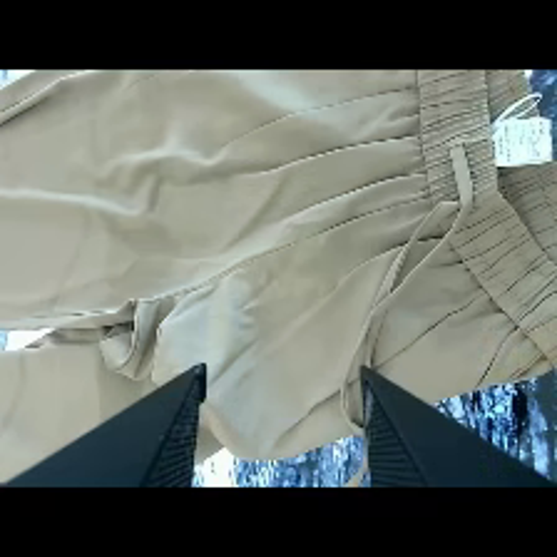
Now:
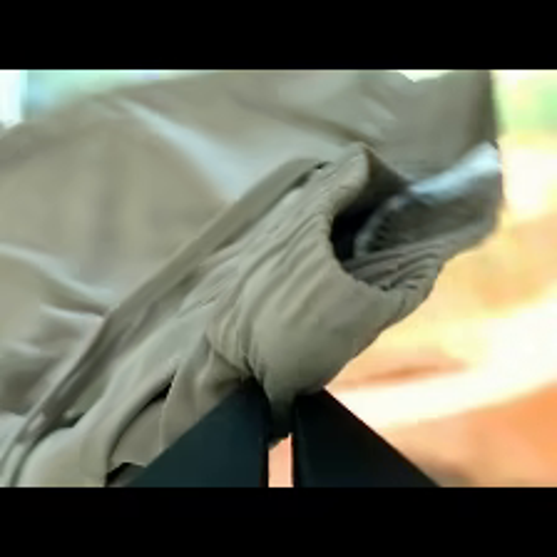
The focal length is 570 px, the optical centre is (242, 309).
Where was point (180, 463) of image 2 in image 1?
on the gripper
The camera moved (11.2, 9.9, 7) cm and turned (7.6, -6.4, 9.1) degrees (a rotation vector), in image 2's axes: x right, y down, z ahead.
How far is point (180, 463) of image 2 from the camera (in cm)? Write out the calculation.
Same point in image 1: it moves with the camera, so can't triangulate
Depth by eye: about 11.0 cm
